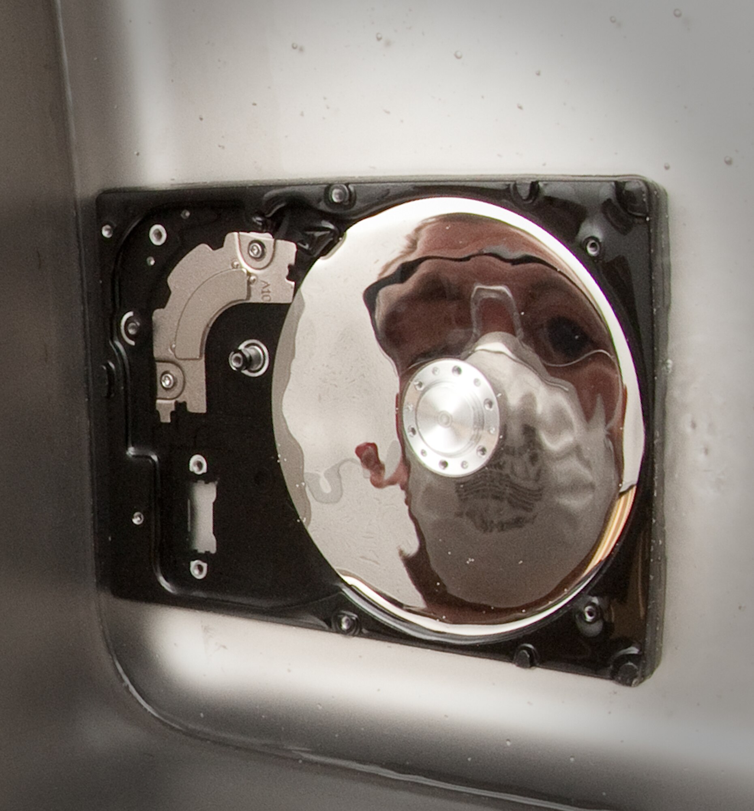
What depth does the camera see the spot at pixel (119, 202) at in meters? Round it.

0.38 metres

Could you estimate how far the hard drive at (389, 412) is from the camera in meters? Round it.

0.36 metres

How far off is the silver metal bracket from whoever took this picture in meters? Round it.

0.37 metres

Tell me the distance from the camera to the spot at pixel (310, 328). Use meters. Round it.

0.36 metres

